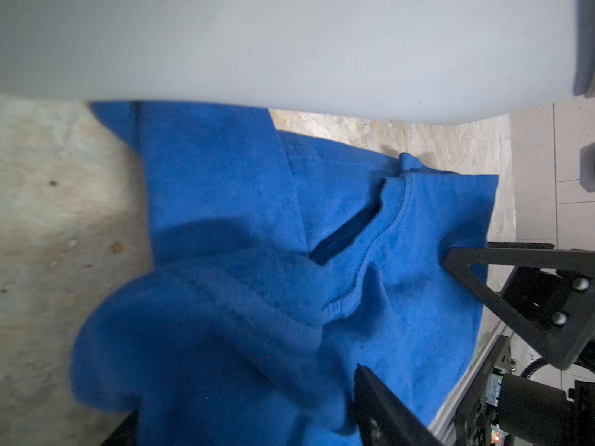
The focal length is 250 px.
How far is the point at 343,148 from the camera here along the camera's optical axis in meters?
0.14

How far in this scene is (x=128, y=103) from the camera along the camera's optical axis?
7.7 centimetres

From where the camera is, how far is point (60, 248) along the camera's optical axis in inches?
2.67

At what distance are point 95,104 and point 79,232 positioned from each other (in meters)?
0.04

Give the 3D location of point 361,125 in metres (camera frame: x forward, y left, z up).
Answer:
(0.168, -0.040, 0.058)

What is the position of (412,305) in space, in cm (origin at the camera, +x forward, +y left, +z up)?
(16.0, -7.0, -4.8)

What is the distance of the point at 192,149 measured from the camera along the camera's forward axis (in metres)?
0.08

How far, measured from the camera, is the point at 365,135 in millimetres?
171

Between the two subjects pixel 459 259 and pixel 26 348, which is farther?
pixel 459 259

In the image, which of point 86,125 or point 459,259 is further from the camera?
point 459,259

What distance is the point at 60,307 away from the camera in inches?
2.64

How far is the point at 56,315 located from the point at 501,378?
43.5cm

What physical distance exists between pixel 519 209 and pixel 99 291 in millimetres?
676

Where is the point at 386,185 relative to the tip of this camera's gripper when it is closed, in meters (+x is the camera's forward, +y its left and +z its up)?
(0.063, -0.062, 0.076)

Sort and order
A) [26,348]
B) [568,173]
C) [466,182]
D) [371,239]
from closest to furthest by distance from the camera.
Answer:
[26,348] → [371,239] → [466,182] → [568,173]

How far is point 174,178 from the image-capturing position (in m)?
0.08

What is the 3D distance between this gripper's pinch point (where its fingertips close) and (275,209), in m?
0.06

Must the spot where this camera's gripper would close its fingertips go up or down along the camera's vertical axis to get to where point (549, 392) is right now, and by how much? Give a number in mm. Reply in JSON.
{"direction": "down", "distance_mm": 119}

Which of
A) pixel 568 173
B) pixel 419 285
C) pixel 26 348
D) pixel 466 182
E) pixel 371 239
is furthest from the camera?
pixel 568 173

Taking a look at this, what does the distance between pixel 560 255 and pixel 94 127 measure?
24.3cm

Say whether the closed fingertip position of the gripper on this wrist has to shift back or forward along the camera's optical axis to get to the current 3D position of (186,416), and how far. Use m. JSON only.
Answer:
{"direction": "back", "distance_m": 0.021}

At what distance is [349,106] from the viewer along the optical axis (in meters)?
0.13

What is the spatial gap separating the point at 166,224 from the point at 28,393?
5.9cm

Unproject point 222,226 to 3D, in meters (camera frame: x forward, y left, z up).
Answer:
(0.090, 0.028, -0.002)

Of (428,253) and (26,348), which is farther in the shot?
(428,253)

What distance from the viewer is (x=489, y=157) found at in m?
0.39

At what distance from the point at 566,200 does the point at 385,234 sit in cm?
54.5
